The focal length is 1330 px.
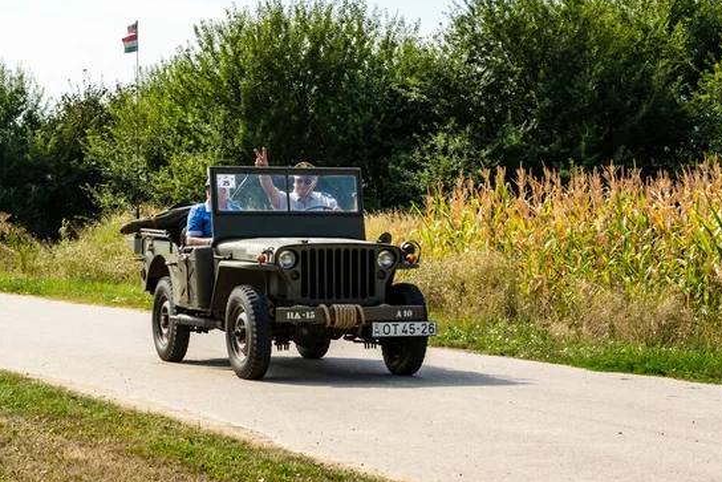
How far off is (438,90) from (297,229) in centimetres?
3157

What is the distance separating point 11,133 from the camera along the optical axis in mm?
53390

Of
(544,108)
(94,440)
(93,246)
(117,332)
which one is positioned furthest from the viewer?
(544,108)

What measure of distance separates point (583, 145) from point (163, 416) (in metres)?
33.0

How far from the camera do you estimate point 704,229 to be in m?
15.7

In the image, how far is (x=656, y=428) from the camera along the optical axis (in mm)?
9644

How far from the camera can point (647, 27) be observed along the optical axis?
1920 inches

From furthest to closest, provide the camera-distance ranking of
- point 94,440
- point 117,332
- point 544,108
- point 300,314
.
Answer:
point 544,108 → point 117,332 → point 300,314 → point 94,440

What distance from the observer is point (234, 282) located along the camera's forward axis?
13.1 meters

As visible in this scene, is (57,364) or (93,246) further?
(93,246)

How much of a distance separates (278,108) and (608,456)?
40065 millimetres

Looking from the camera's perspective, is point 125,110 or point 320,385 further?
point 125,110

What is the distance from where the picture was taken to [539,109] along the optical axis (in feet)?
141

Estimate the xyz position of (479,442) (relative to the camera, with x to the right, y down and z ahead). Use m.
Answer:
(0.79, 1.35, 8.92)

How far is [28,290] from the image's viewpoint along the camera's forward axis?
2544cm

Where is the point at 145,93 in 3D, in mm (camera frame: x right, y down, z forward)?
(-9716, -6638, 60159)

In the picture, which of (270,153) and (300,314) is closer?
(300,314)

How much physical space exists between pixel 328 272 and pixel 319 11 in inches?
1487

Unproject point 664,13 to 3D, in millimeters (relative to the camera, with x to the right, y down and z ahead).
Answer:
(11751, -8794, 51537)

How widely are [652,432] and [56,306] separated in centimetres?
1399

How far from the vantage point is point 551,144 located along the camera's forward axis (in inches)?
1660

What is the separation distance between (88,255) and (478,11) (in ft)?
65.6

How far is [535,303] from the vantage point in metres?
17.9
